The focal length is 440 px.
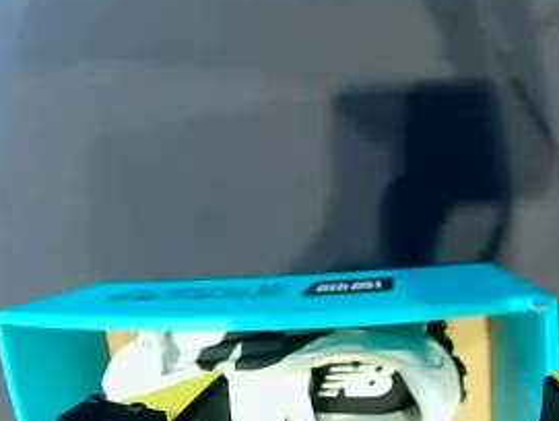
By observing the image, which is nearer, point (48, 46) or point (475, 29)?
point (475, 29)

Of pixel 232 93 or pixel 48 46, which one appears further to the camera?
pixel 48 46

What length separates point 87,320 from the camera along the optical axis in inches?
9.68

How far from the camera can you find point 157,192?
15.36 inches

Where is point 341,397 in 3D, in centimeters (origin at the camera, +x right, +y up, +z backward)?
(4.0, -13.7, -29.8)

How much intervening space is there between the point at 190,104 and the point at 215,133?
39 mm

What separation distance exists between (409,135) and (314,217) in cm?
10.1

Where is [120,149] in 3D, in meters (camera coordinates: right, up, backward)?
(-0.156, 0.057, -0.402)

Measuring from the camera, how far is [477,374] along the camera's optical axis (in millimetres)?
314

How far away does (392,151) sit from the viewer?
33.8cm

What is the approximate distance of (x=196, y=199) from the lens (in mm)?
380

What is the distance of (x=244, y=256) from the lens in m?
0.37

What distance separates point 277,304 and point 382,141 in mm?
166

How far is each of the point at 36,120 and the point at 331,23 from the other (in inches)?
13.36

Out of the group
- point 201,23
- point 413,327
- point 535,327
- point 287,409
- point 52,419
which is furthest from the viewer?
point 201,23

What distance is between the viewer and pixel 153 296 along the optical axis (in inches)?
12.32

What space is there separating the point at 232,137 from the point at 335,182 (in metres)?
0.10

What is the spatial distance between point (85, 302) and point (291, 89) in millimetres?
236

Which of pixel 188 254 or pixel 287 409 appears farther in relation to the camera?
pixel 188 254

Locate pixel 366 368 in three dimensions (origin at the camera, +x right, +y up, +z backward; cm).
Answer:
(5.9, -11.4, -29.5)

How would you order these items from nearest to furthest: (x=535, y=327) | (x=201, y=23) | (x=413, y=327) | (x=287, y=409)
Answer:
(x=535, y=327)
(x=287, y=409)
(x=413, y=327)
(x=201, y=23)

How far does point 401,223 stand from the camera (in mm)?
335

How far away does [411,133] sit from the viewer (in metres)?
0.33
